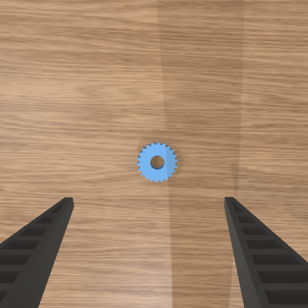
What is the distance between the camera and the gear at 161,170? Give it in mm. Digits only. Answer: 320
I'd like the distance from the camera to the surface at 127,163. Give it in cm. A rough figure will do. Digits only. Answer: 33
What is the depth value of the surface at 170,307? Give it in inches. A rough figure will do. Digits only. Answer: 14
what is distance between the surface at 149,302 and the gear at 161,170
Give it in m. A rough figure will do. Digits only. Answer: 0.15
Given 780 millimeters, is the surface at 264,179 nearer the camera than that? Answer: yep
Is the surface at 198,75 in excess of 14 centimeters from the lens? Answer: yep
